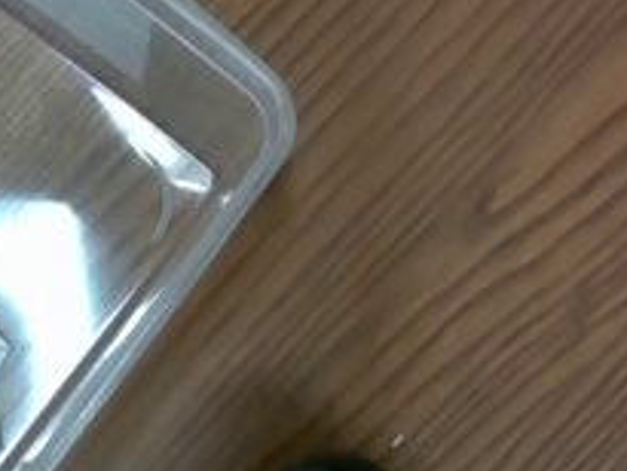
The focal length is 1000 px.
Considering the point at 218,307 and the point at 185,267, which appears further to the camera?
the point at 218,307

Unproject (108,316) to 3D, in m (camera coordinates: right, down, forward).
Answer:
(-0.078, 0.030, 0.376)

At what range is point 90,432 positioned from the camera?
0.371 m

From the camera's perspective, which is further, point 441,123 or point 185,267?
point 441,123

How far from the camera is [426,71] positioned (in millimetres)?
412

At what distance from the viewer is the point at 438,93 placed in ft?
1.350

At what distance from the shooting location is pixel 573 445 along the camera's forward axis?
1.324 feet

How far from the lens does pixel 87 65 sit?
382mm

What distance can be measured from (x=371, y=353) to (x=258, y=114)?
131 millimetres

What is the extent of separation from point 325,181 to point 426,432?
0.337ft

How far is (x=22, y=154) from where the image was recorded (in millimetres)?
377

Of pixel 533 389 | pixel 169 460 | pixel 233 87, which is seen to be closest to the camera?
pixel 233 87

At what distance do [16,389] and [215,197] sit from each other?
4.19 inches

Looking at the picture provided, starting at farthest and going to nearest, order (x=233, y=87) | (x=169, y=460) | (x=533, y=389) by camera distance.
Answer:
(x=533, y=389), (x=169, y=460), (x=233, y=87)

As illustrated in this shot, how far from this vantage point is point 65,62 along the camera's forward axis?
38.4cm

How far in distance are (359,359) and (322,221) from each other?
5.4cm

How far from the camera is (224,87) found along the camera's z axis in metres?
0.303

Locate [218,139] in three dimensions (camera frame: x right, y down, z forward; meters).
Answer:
(-0.035, -0.034, 0.365)

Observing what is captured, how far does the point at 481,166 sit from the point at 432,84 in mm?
37

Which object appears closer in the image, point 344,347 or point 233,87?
point 233,87

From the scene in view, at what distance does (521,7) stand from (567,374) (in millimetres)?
140

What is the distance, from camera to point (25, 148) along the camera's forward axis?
0.378 meters

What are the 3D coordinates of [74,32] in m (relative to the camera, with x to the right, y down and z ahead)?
(-0.087, -0.075, 0.363)
